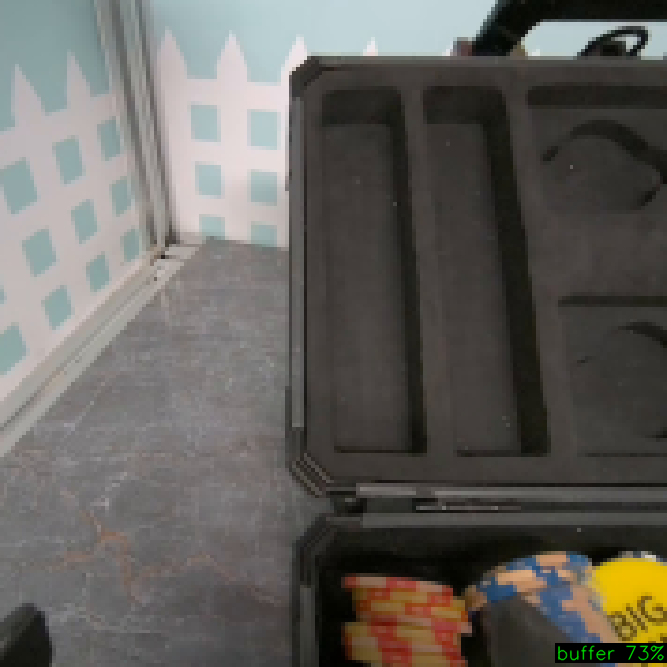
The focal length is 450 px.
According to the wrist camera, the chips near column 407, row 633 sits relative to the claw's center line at 42 mm down.
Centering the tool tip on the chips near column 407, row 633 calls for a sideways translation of 43 mm right.
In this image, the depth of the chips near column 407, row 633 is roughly 140 mm.
